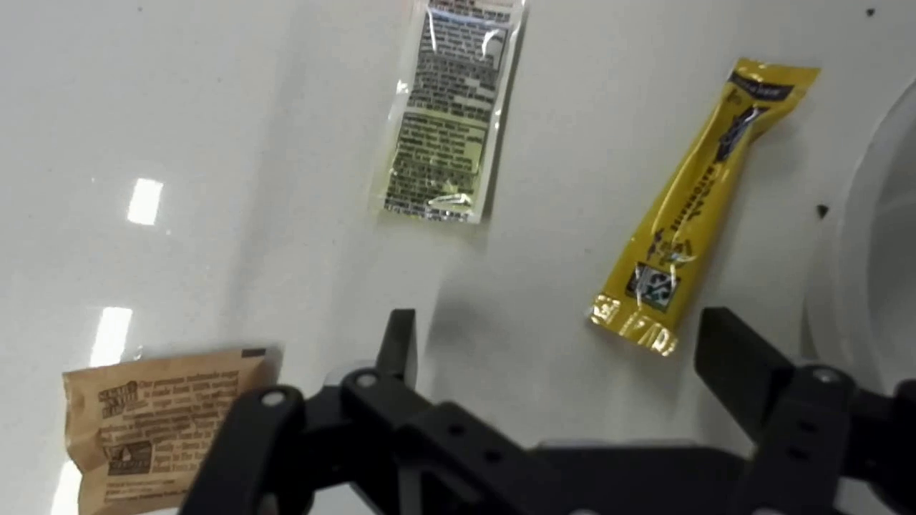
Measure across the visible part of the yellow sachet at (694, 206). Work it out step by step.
Real size: about 10.4 cm
Edge pixels: (626, 339), (770, 63)
Size in the image = sqrt((770 - 626)^2 + (339 - 63)^2) = 311 px
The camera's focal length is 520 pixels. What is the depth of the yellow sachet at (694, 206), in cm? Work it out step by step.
Depth = focal length * real size / size in the image = 520 * 10.4 / 311 = 17.4 cm
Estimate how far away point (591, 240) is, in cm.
17.6
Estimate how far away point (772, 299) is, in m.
0.178
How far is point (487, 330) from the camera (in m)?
0.172
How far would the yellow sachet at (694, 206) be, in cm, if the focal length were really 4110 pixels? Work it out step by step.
Depth = focal length * real size / size in the image = 4110 * 10.4 / 311 = 137.4 cm
